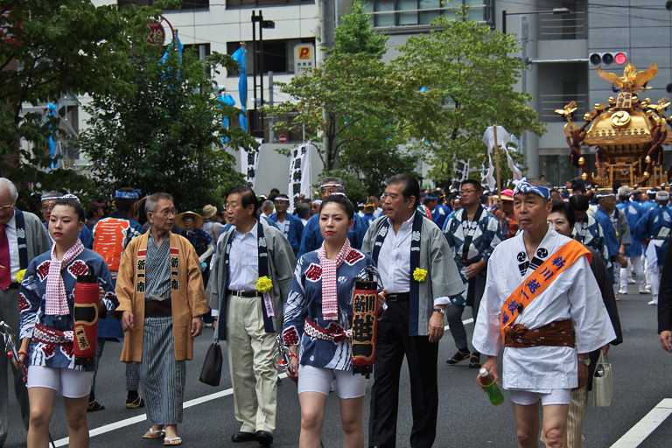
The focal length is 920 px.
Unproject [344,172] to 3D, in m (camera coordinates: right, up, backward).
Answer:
(0.24, 1.48, -26.62)

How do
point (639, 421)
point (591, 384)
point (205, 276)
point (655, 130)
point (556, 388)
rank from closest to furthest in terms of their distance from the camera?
point (556, 388)
point (591, 384)
point (639, 421)
point (205, 276)
point (655, 130)

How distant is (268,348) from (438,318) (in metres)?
1.67

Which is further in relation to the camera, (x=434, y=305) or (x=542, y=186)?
(x=434, y=305)

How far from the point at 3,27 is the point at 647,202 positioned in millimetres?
12397

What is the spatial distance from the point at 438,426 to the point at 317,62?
126 ft

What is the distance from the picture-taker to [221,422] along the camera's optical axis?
26.1 ft

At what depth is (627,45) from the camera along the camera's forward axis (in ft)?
164

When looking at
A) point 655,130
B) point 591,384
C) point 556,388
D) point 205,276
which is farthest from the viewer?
point 655,130

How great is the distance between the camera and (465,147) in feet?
104

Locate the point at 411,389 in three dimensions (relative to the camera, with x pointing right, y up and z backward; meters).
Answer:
(0.55, -1.20, -6.67)

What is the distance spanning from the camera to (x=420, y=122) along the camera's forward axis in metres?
28.2

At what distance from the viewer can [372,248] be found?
6.77m

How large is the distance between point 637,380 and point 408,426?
314 centimetres

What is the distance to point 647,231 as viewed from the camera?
54.5 ft

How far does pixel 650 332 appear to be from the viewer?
42.5 feet

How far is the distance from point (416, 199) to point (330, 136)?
1655 centimetres

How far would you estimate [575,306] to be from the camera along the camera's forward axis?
5.09 meters

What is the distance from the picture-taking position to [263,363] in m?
7.38

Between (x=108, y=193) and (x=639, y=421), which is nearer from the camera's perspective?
(x=639, y=421)

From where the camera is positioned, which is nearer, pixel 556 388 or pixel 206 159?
pixel 556 388

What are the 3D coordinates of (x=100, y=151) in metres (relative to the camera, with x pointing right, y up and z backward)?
(-4.03, 1.23, -15.78)

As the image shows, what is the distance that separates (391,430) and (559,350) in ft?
6.01
